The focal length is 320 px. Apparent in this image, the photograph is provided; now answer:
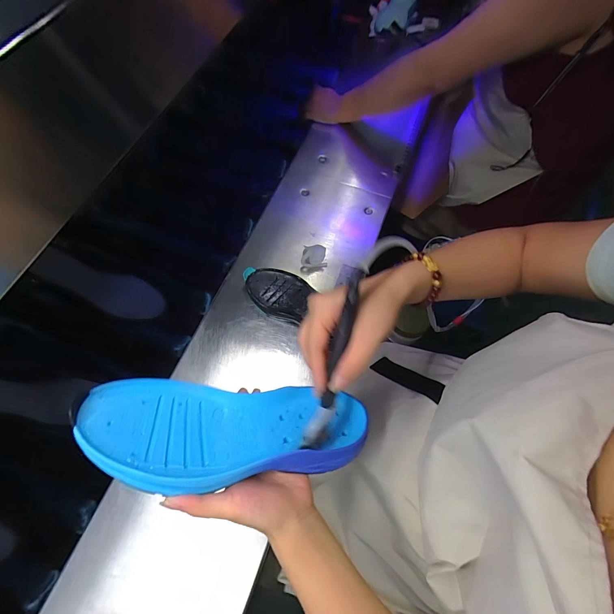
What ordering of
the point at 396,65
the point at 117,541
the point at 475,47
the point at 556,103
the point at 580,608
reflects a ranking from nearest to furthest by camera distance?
the point at 580,608
the point at 117,541
the point at 556,103
the point at 475,47
the point at 396,65

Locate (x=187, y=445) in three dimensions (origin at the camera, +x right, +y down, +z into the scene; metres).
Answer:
(-0.105, 0.121, 0.284)

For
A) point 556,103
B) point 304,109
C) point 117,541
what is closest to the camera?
point 117,541

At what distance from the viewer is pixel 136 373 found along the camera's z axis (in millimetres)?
558

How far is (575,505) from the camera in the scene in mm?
159

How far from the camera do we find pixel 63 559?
18.14 inches

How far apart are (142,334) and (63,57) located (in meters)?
0.797

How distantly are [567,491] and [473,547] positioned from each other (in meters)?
0.129

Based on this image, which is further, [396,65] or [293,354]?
[396,65]

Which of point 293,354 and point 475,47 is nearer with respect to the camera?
point 293,354

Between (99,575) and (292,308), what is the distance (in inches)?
17.35

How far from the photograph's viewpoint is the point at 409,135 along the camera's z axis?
826mm

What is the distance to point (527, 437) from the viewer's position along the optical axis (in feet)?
0.589

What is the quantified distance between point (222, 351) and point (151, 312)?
183 millimetres

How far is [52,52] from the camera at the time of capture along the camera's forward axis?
0.822 metres

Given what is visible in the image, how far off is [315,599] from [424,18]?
5.647 ft

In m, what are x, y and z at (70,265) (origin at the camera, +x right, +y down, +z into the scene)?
(-0.425, -0.074, 0.581)

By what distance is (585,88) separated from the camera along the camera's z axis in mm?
535

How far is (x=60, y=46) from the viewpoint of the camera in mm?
804

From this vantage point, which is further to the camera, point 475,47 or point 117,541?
point 475,47

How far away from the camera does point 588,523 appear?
0.153 m

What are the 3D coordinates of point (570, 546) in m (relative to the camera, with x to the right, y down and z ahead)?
(0.121, 0.111, 0.149)

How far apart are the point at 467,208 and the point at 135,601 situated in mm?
920
